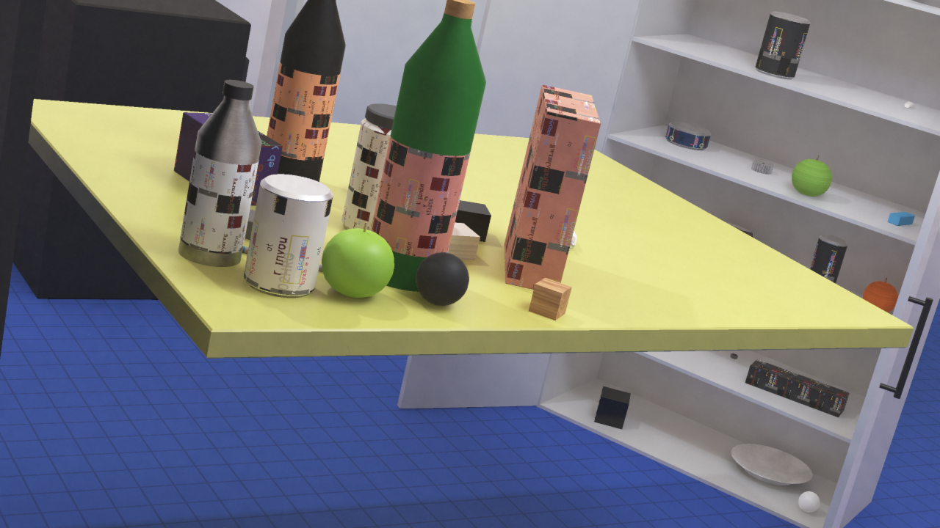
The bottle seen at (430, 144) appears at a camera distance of 1.55 meters.
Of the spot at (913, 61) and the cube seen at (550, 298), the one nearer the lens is the cube seen at (550, 298).
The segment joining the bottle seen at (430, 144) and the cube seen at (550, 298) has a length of 0.22 meters.
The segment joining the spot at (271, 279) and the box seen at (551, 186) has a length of 0.35 meters.
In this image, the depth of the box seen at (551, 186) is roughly 1.66 meters.
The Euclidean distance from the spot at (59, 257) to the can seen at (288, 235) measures 1.64 meters.
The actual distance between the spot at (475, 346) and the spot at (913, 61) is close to 1.55 meters.
